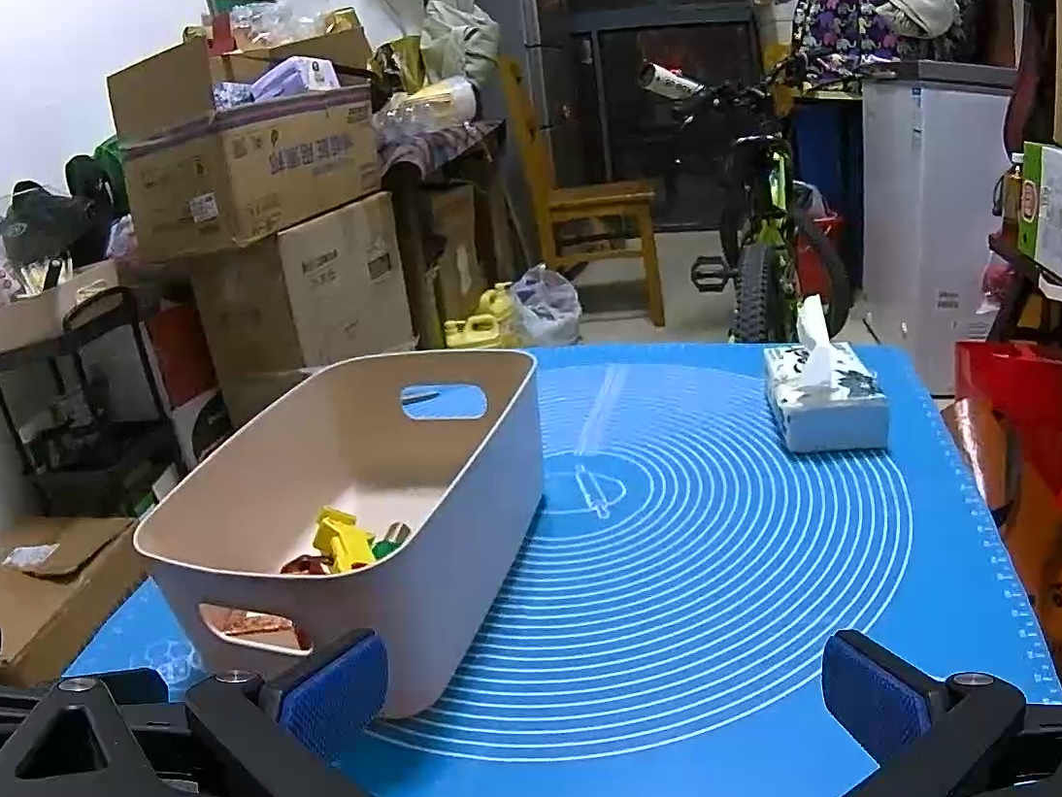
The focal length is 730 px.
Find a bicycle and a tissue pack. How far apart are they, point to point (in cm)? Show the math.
Bicycle: pixel (763, 225), depth ≈ 136.1 cm
Tissue pack: pixel (844, 414), depth ≈ 58.5 cm
Gap in the image plane ≈ 45.4 cm
Depth gap = 136.1 − 58.5 = 77.6 cm
Distance = √(gap in the image plane² + depth gap²) = √(45.4² + 77.6²) = 89.9 cm
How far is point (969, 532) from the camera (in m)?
0.485
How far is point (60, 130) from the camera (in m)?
1.119
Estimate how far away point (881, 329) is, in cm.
191.4
